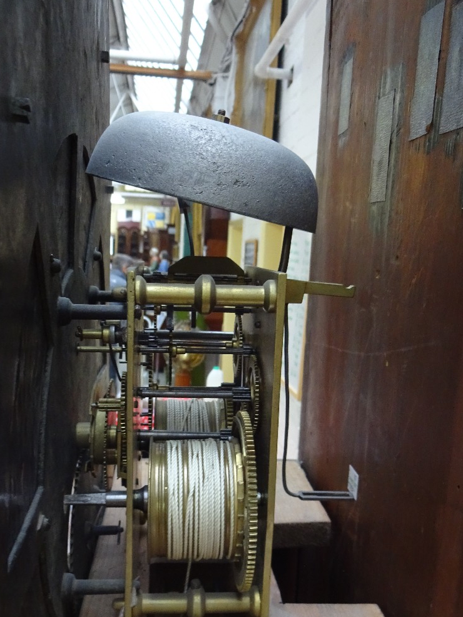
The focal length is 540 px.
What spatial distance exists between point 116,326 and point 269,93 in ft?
7.13

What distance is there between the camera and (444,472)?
99 centimetres

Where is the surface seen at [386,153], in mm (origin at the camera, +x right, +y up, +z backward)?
(371, 367, -1327)

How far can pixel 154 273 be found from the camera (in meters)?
1.44

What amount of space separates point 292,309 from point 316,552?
1.27 meters

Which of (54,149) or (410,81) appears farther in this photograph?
(410,81)

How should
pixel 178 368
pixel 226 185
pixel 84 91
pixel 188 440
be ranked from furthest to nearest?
1. pixel 178 368
2. pixel 84 91
3. pixel 188 440
4. pixel 226 185

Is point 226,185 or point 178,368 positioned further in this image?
point 178,368

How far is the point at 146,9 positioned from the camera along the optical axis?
5.38 m

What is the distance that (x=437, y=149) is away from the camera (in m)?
1.09

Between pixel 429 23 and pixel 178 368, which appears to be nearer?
pixel 429 23

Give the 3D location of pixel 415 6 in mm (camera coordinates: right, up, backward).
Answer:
(392, 642, -1212)

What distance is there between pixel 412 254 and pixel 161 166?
1.85 ft

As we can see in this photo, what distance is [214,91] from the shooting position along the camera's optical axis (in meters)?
6.02

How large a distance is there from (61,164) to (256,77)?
2725mm

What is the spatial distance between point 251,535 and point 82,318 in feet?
1.79

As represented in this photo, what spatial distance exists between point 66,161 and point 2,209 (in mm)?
526

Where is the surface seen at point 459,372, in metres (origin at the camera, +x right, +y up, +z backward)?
(0.40, -0.11, -0.96)

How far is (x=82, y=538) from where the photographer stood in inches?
50.1

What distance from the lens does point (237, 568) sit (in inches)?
44.3

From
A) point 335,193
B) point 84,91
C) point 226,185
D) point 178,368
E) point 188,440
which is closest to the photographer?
point 226,185

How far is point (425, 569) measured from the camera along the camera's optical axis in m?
1.03

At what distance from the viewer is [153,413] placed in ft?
4.53
